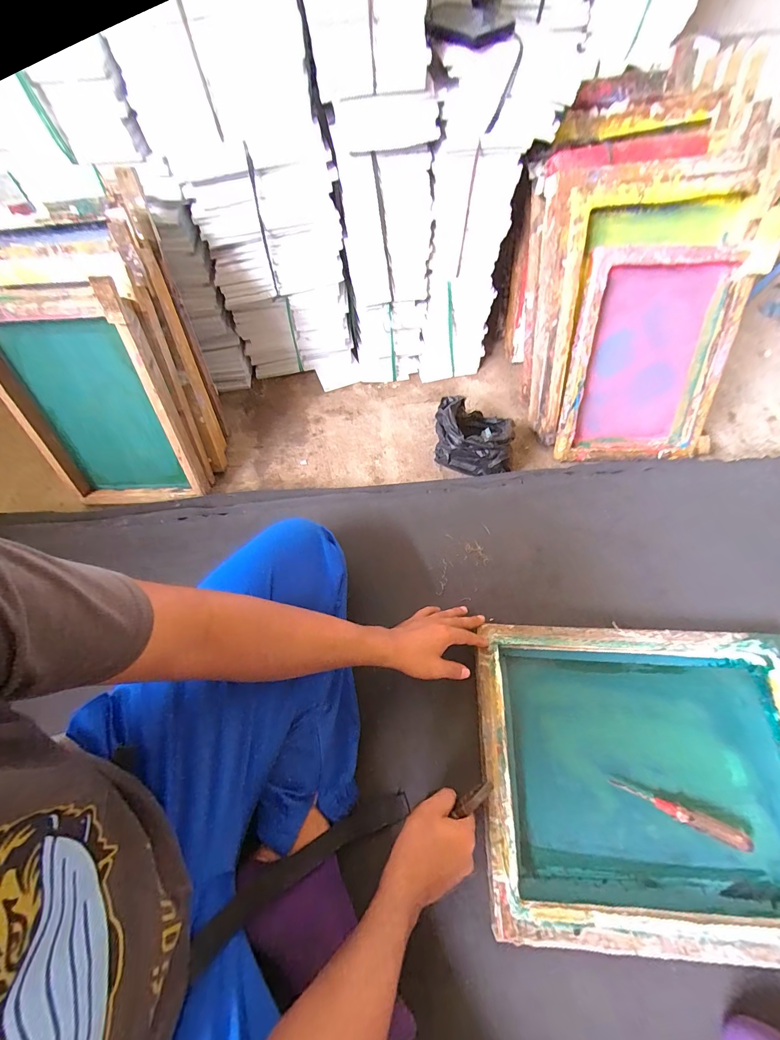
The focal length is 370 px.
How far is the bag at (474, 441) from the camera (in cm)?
81.8
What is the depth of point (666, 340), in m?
0.742
